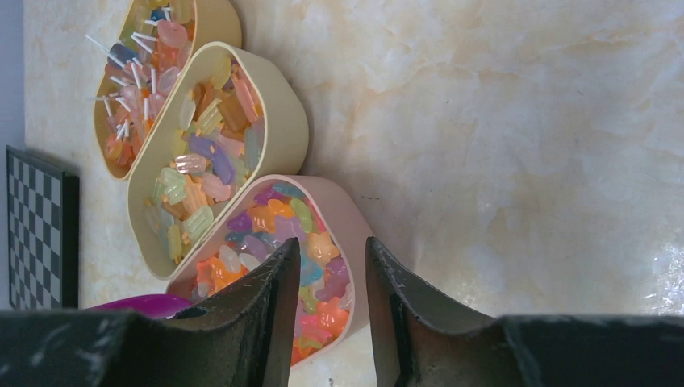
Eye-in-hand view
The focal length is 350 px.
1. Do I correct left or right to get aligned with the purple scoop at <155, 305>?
Left.
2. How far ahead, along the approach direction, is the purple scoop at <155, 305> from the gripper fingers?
Approx. 0.6 in.
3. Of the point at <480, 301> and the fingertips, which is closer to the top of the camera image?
The fingertips.
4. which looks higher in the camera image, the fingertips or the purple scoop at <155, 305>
The fingertips.
